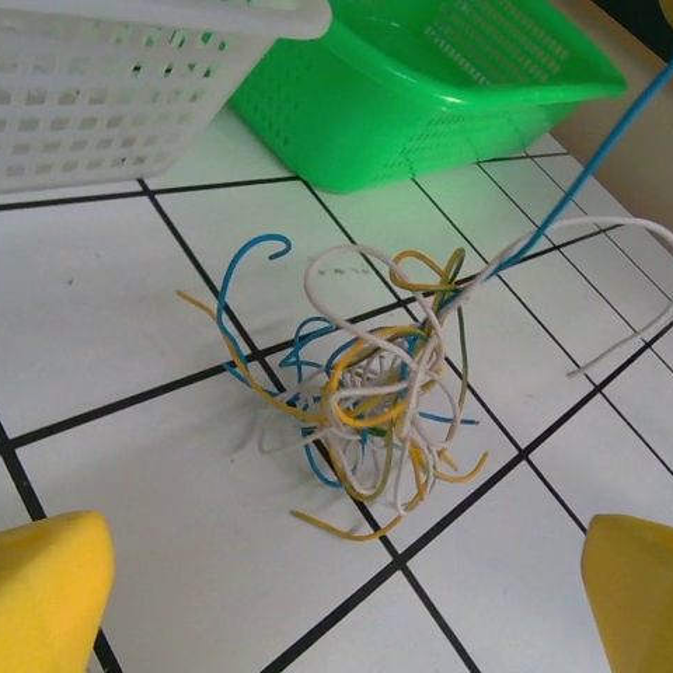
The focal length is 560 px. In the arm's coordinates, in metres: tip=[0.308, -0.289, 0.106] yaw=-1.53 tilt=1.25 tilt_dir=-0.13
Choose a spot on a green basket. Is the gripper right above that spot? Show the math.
Green basket: at (414, 87)
Where the gripper would land: (190, 665)
Offset right in the image ≈ 0.033 m
Offset up in the image ≈ 0.208 m
Image right, in the arm's axes = (cos(yaw), sin(yaw)) = (cos(-1.53), sin(-1.53)) = (0.041, -0.999)
Image up, in the arm's axes = (-sin(yaw), cos(yaw)) = (0.999, 0.041)
Move = offset right · image right + offset up · image up = 0.033 · (0.041, -0.999) + 0.208 · (0.999, 0.041) = (0.209, -0.024) m
Goal = tip + move = (0.308, -0.289) + (0.209, -0.024) = (0.517, -0.313) m
Distance to move = √(0.209² + (-0.024)²) = 0.210 m
Lined up (within 0.02 m)? 0.210 ≥ 0.02, so no
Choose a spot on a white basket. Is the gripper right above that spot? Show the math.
White basket: at (18, 94)
Where the gripper would land: (190, 665)
Offset right in the image ≈ -0.100 m
Offset up in the image ≈ 0.134 m
Image right, in the arm's axes = (cos(yaw), sin(yaw)) = (cos(-1.53), sin(-1.53)) = (0.041, -0.999)
Image up, in the arm's axes = (-sin(yaw), cos(yaw)) = (0.999, 0.041)
Move = offset right · image right + offset up · image up = -0.100 · (0.041, -0.999) + 0.134 · (0.999, 0.041) = (0.130, 0.105) m
Goal = tip + move = (0.308, -0.289) + (0.130, 0.105) = (0.438, -0.184) m
Distance to move = √(0.130² + 0.105²) = 0.167 m
Lined up (within 0.02 m)? 0.167 ≥ 0.02, so no
